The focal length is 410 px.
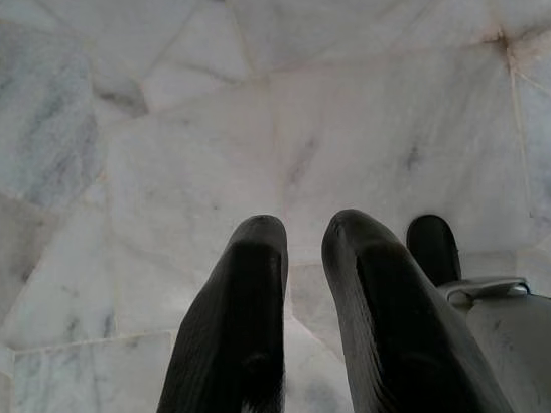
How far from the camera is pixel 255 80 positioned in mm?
698

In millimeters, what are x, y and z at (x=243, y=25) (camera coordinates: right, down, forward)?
(-55, -310, 701)

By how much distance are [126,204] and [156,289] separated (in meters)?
0.164

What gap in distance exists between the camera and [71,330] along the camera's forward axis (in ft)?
2.564

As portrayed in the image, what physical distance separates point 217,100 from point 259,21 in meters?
0.151

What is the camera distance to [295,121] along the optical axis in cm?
68.5

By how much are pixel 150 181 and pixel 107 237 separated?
13.4 centimetres

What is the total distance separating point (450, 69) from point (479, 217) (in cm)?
23.6

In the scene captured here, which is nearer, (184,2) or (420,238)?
(420,238)

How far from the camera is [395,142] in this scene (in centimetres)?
65.3

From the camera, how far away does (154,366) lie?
2.454 feet

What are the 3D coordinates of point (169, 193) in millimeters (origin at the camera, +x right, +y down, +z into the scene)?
(-189, -22, 735)

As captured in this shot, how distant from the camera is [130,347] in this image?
75.6 centimetres

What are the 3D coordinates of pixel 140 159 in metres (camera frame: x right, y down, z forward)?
(-0.245, -0.085, 0.745)

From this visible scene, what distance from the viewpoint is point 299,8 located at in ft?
2.238

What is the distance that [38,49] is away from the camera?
2.640 ft

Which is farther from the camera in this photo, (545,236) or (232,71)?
(232,71)

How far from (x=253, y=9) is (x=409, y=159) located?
0.366 meters

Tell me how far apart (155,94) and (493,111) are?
564mm

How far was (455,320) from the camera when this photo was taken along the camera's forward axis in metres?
0.069
